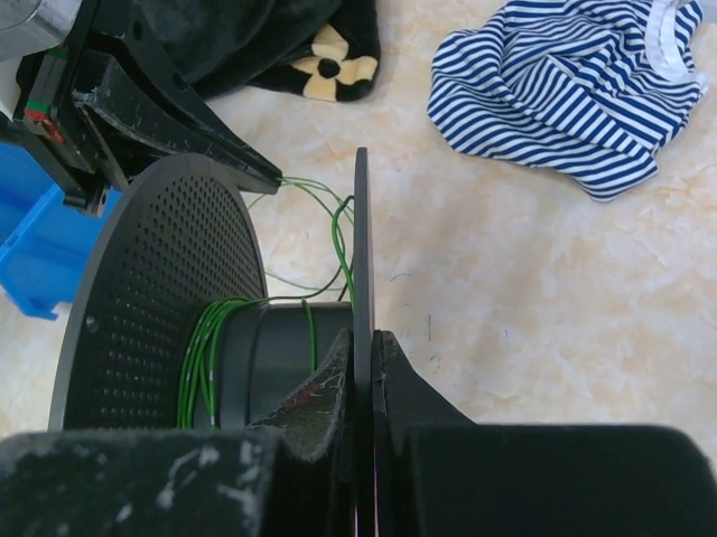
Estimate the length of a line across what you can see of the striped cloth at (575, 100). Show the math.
Real span ≈ 22.8 cm
Opposite edges: (429, 100), (697, 100)
Span in the image = 697 - 429 = 268 px
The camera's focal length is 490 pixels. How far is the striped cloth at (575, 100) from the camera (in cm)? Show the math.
Depth = focal length * real span / span in the image = 490 * 22.8 / 268 = 41.7 cm
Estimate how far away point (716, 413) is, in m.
0.37
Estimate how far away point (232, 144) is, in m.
0.25
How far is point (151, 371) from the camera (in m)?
0.14
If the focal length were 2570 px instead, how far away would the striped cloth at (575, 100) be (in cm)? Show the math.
Depth = focal length * real span / span in the image = 2570 * 22.8 / 268 = 218.6 cm
